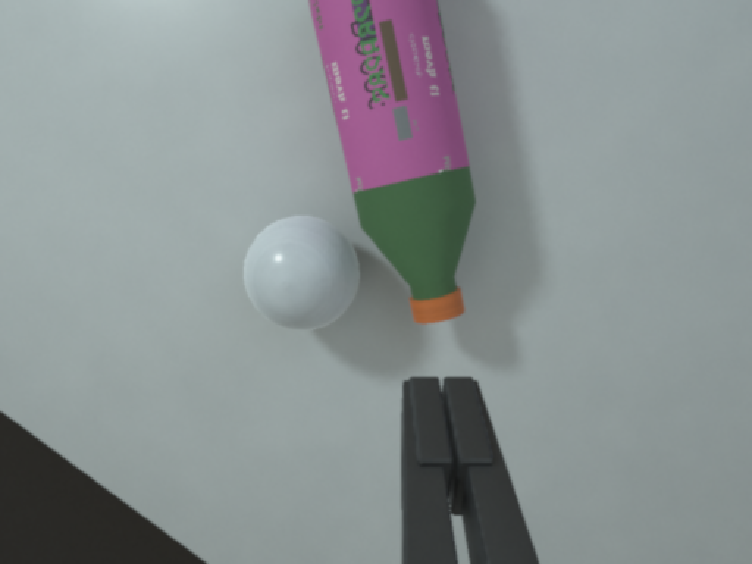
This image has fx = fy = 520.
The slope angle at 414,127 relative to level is 17°.
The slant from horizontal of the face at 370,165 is 30°.
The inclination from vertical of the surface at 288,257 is 65°.
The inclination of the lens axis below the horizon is 77°.
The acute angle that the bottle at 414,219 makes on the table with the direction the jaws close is 77°.
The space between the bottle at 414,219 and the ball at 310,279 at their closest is 1.1cm.
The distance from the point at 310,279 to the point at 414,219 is 6.3cm.
